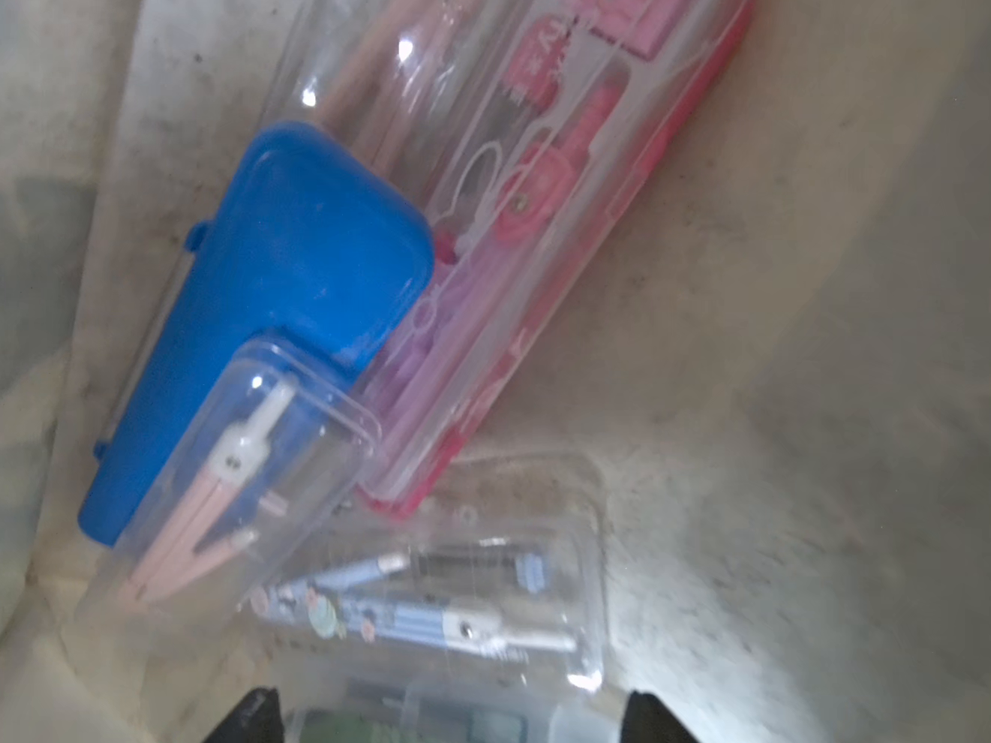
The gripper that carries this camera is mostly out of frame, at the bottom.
What direction, left or right, puts the gripper in line with the pink plastic case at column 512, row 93?
right
What depth would a depth sensor at the camera report for the pink plastic case?
~121 mm
How should the TCP move vertically in its camera image, up or down, to point straight at the pink plastic case?
up
